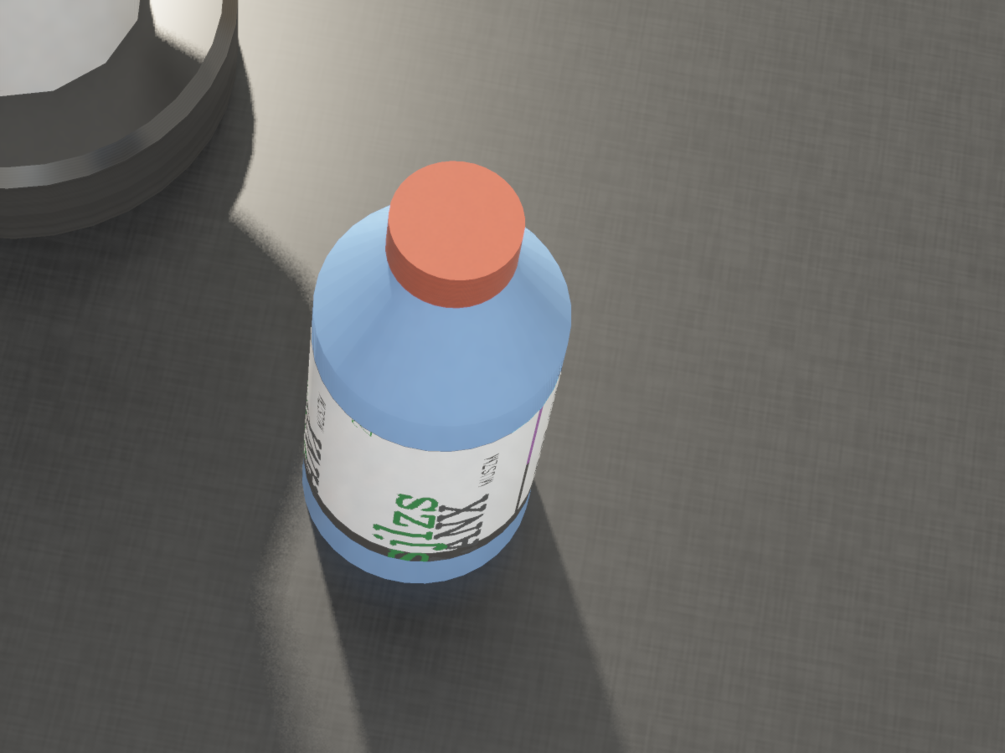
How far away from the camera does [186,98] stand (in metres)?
0.715

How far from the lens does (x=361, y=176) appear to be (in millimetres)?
748

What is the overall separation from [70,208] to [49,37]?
5.1 cm

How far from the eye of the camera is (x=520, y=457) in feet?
2.119

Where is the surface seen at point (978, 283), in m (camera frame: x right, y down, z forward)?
(0.134, -0.026, 0.751)

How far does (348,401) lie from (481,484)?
0.045 meters

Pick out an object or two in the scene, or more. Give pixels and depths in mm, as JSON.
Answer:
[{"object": "bottle", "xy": [431, 376], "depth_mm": 603}]

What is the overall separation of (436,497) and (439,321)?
65mm

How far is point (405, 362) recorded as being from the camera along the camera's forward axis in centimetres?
60.2

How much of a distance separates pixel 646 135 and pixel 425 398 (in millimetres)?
183

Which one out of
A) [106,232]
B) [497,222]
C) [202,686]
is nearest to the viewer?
[497,222]

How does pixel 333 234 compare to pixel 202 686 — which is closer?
pixel 202 686

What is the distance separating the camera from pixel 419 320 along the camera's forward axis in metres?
0.596

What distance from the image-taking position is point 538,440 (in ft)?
2.140

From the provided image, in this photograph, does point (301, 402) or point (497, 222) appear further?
point (301, 402)

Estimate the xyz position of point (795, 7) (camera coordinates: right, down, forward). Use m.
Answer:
(0.086, -0.109, 0.787)

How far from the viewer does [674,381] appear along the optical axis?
72.8 centimetres

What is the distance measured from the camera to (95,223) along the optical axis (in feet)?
2.389
